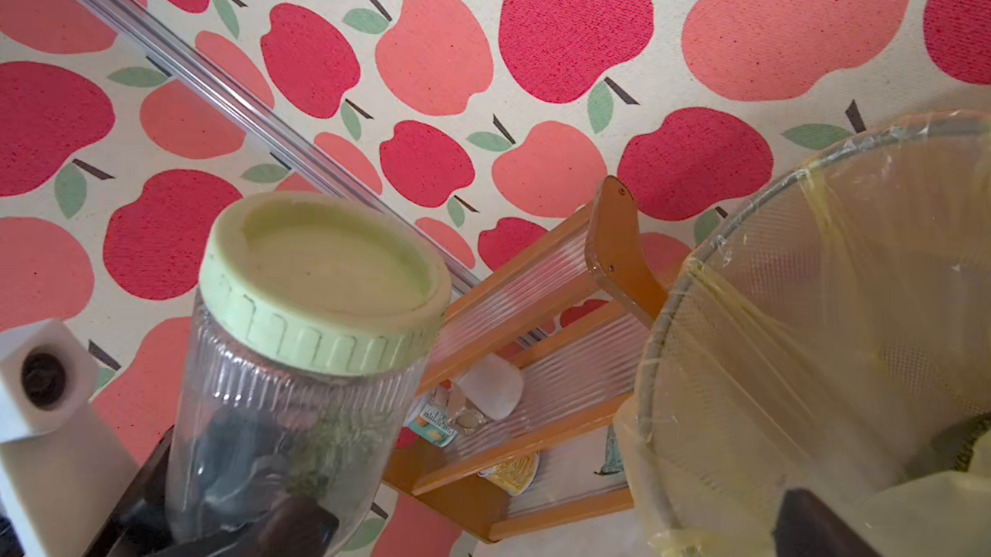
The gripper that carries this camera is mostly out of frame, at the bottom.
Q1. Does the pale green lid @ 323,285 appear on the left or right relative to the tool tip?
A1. left

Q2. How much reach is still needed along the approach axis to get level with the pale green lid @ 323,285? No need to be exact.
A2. about 8 centimetres

